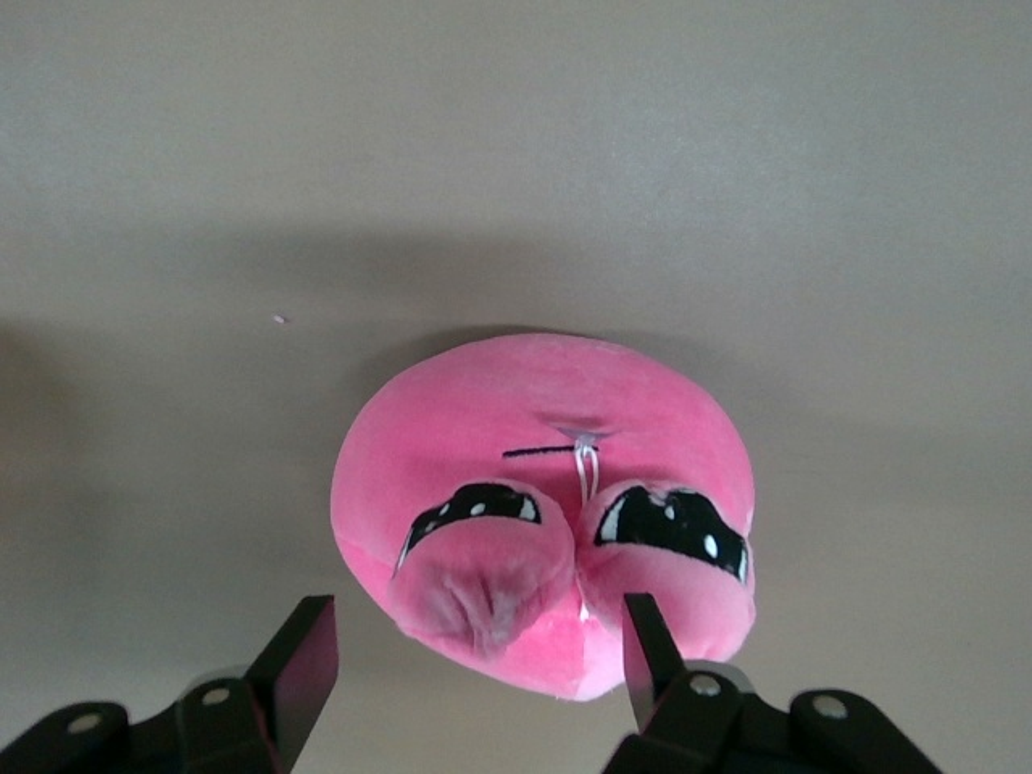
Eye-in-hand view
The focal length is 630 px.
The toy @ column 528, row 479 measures 17 centimeters across.
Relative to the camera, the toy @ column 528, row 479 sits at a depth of 22 centimeters.
